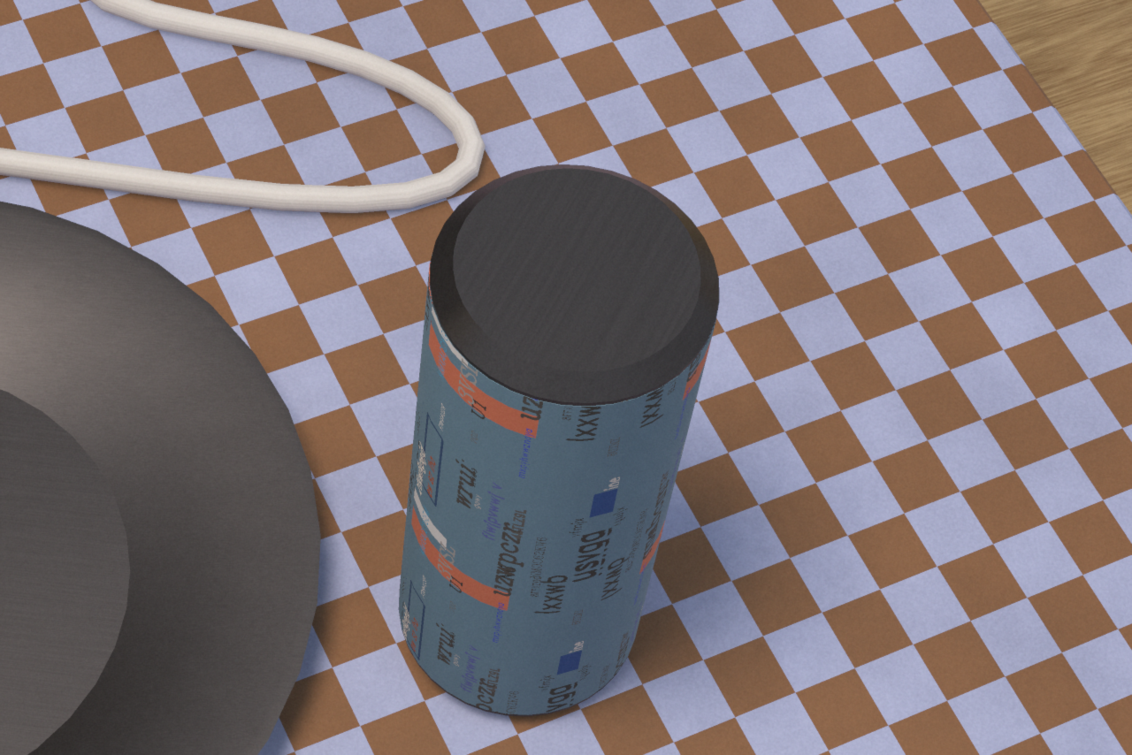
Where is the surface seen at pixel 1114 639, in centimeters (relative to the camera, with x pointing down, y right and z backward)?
(5.9, 12.4, -60.0)

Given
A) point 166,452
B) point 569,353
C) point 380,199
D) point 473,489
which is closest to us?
point 569,353

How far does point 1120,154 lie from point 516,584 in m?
1.19

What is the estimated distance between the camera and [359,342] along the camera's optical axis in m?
0.62

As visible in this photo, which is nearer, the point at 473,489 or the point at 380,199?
the point at 473,489

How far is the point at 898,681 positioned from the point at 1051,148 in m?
0.16

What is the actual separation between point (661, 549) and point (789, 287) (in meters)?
0.08

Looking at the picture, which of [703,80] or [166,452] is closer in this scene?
[166,452]

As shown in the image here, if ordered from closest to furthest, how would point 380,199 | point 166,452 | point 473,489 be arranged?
1. point 473,489
2. point 166,452
3. point 380,199

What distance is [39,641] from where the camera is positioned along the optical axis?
1.869ft

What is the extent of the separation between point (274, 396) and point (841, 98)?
0.583ft

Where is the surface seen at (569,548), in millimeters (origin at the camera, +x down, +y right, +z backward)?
(33, 1, -510)

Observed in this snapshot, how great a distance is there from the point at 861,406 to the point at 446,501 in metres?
0.15

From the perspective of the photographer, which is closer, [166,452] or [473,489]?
[473,489]

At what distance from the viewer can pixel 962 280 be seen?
0.65 metres

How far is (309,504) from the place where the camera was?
580 mm

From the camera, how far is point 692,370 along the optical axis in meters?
0.48

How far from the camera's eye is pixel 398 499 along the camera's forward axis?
602mm

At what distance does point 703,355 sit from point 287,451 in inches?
5.48

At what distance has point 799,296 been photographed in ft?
2.11

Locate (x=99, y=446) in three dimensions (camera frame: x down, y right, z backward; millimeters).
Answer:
(16, -105, -596)

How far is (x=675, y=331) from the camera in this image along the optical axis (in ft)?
1.55

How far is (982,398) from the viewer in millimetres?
633
